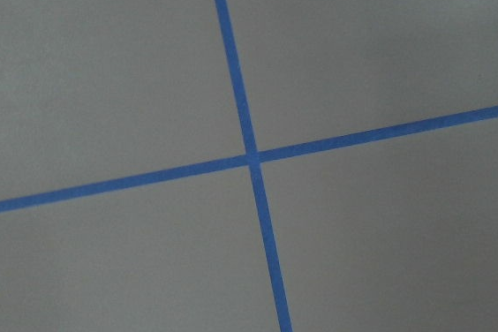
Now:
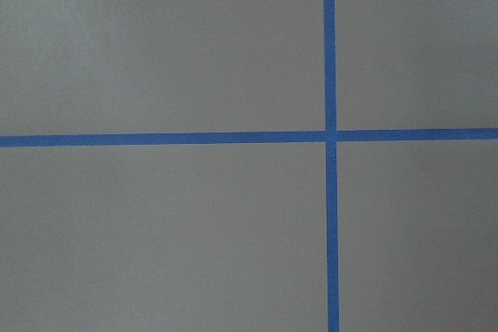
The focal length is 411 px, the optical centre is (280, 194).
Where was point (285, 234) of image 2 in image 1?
[223, 268]
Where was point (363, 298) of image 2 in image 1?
[315, 321]
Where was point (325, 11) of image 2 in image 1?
[225, 32]
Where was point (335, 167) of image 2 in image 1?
[262, 189]
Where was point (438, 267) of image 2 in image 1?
[387, 275]
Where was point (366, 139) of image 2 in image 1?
[290, 155]
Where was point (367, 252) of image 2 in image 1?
[311, 272]
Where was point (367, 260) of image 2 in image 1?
[313, 279]
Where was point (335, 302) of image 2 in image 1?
[287, 329]
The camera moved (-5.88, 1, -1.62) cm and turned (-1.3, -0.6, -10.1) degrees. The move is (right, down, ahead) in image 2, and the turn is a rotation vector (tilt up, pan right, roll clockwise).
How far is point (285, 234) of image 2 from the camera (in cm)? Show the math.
Same point in image 1: (223, 268)
Lens distortion: small
Corrected for the turn = (223, 268) rotated by (1.3, 0.6, 10.1) degrees = (216, 248)
Shift in x = 216 − 285 = -69 px
Pixels from centre = 216 − 280 = -64 px
Depth = (focal length × move right − pixels from centre × move ahead) ÷ shift = (411 × (-5.88) − (-64) × (-1.62)) ÷ (-69) = (-2416.68 − 103.68) ÷ (-69) = -2520.36 ÷ (-69) = 36.5 cm
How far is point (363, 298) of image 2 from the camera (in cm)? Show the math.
Same point in image 1: (315, 321)
Lens distortion: small
Corrected for the turn = (315, 321) rotated by (1.3, 0.6, 10.1) degrees = (297, 315)
Shift in x = 297 − 363 = -66 px
Pixels from centre = 297 − 280 = 17 px
Depth = (focal length × move right − pixels from centre × move ahead) ÷ shift = (411 × (-5.88) − 17 × (-1.62)) ÷ (-66) = (-2416.68 − (-27.54)) ÷ (-66) = -2389.14 ÷ (-66) = 36.2 cm
